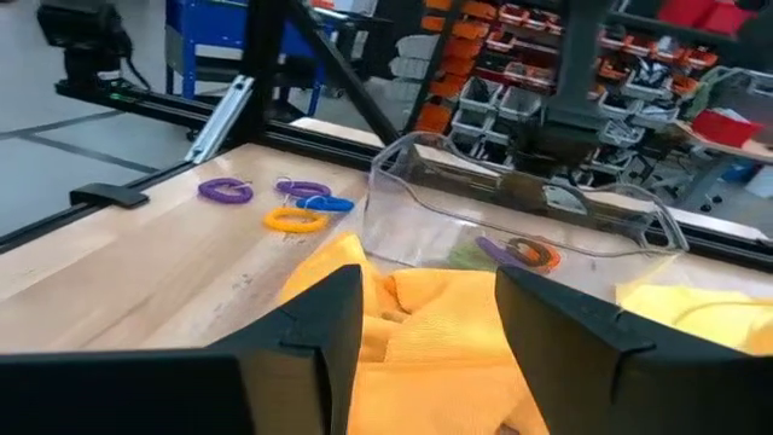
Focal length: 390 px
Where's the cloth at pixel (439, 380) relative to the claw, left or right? right
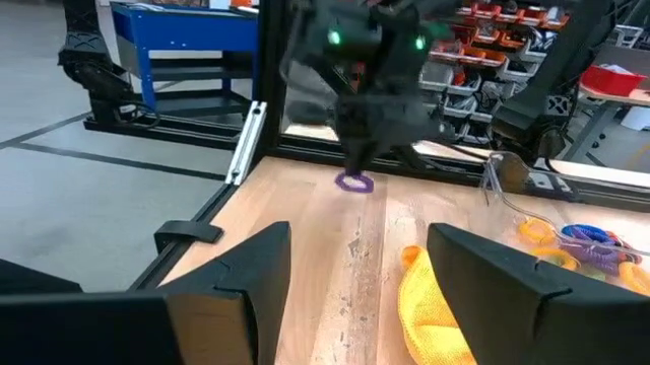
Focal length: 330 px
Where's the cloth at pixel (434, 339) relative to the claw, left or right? right
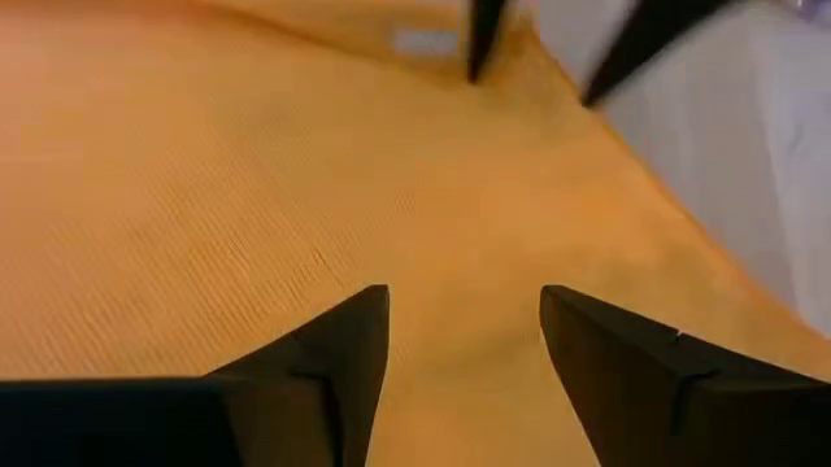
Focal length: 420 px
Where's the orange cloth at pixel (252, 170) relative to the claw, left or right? left
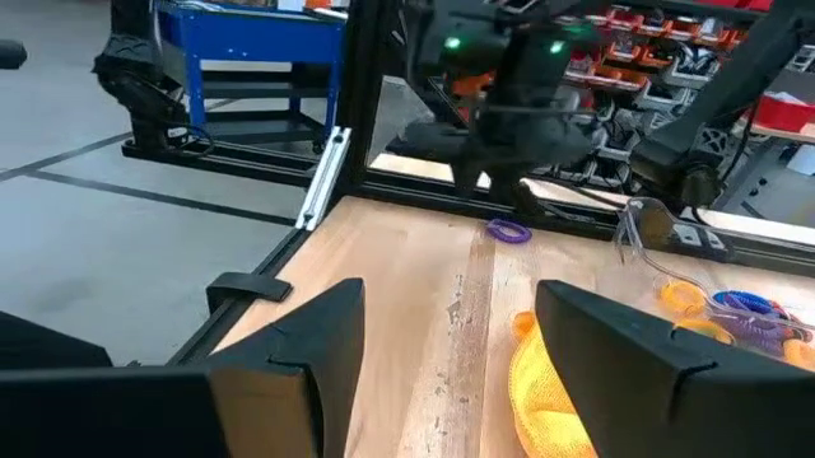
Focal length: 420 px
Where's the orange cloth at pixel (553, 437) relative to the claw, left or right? right
